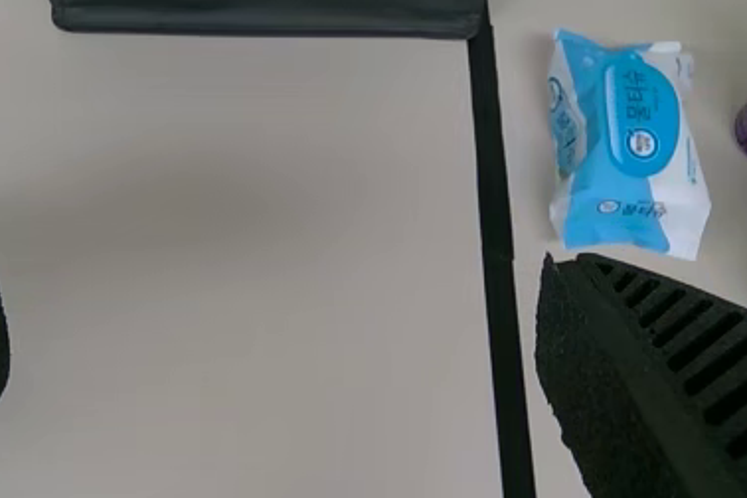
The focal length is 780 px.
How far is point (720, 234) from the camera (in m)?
0.483
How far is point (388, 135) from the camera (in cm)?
51.0
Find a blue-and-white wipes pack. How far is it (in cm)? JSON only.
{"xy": [631, 178], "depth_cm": 44.0}
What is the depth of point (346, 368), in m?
0.444
